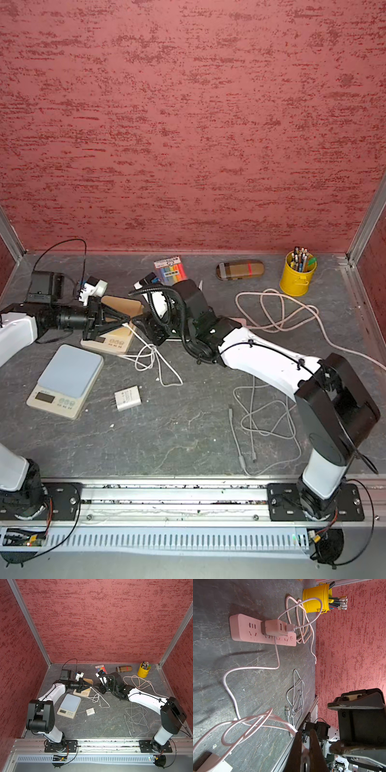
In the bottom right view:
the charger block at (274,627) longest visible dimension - 2 inches
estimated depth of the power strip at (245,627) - 8 inches
